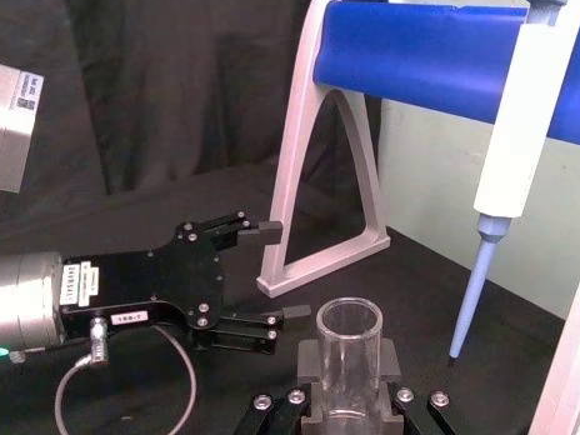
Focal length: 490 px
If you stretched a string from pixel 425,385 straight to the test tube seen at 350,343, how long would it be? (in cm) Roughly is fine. 30
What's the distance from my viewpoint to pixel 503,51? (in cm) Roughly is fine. 29
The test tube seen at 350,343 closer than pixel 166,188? Yes.
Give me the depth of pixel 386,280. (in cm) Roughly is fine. 52
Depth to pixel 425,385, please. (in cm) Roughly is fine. 40
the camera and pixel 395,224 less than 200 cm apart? Yes.
